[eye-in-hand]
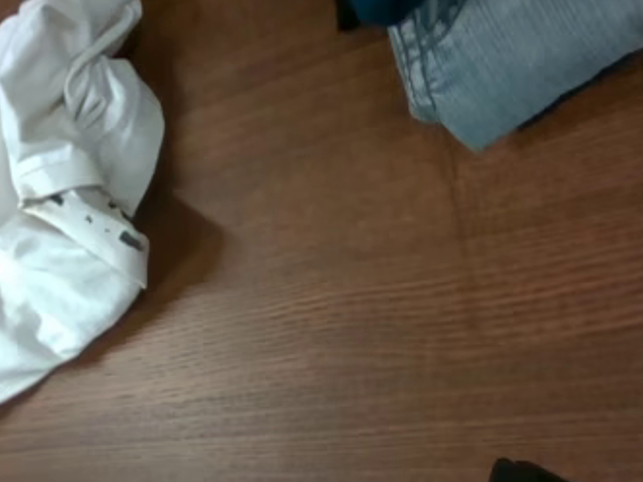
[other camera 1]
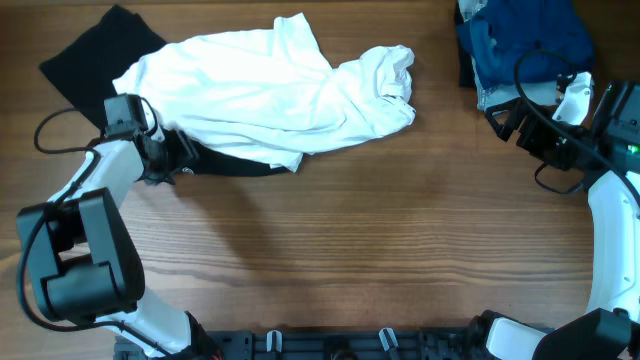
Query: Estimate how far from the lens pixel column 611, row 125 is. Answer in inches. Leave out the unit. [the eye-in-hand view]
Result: 10.4
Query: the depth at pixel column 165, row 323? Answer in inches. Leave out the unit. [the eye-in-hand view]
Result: 12.7
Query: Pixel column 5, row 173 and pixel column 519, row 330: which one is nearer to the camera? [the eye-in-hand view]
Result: pixel column 519, row 330
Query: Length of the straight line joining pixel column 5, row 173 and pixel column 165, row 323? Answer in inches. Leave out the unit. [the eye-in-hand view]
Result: 4.7
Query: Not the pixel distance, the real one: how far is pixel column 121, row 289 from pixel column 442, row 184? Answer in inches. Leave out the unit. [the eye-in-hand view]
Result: 6.3
